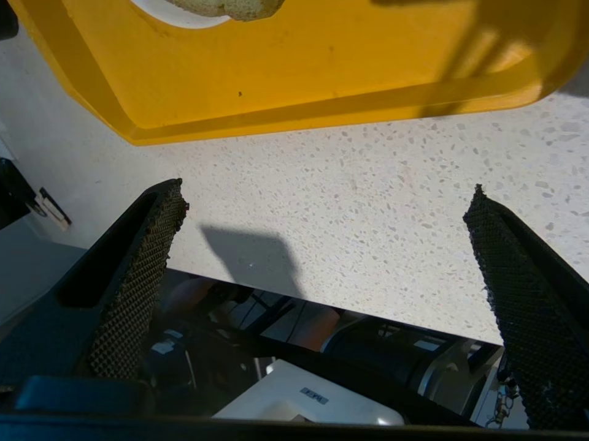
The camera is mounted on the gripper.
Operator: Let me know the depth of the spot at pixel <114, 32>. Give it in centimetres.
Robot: ~29.4 centimetres.
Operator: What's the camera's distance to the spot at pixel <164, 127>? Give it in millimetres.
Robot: ~326 millimetres.
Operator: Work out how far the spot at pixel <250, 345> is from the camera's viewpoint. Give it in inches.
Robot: ~22.2 inches.
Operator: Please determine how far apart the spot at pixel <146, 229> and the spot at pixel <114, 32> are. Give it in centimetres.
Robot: ~26.4 centimetres.
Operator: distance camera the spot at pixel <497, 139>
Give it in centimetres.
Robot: ~17.6 centimetres.
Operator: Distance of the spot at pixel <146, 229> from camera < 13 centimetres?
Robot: Yes.
